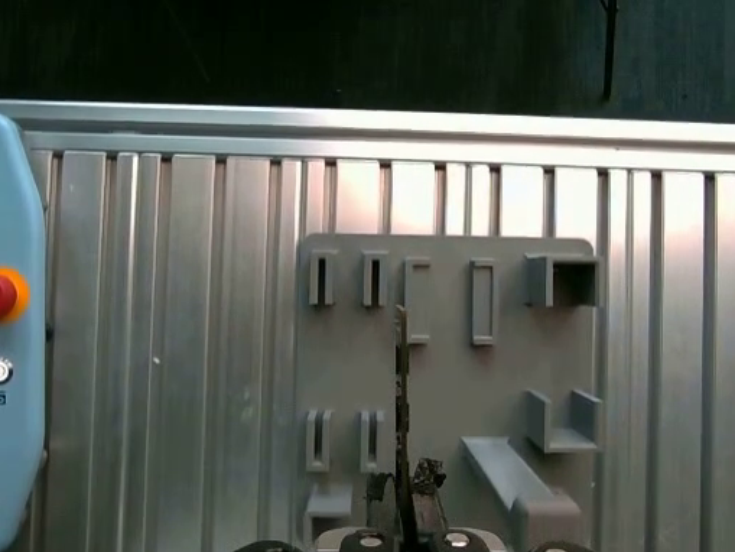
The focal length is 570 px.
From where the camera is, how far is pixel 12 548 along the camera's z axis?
40.6 centimetres

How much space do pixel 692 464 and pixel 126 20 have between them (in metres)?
1.305

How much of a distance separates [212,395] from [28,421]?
11.8 cm

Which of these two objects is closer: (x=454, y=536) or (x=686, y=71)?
(x=454, y=536)

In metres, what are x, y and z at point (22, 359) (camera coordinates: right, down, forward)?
(-0.226, 0.054, 0.372)

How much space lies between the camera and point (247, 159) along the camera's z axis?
410 mm

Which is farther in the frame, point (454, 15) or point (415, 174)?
point (454, 15)

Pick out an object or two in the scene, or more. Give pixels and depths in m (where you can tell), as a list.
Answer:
- plate (510, 351): 0.405 m
- ram (403, 398)

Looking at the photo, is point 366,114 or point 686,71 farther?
point 686,71

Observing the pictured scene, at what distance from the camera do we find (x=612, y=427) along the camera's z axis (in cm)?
41.3

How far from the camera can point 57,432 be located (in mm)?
406

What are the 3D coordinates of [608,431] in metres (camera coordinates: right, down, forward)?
(0.173, 0.111, 0.413)

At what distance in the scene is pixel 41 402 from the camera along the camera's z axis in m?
0.377

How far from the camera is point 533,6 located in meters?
1.243

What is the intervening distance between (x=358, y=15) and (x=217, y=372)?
1046 mm

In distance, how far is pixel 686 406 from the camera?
1.357ft

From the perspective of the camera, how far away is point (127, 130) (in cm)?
41.0

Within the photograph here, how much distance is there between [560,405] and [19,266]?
14.88 inches
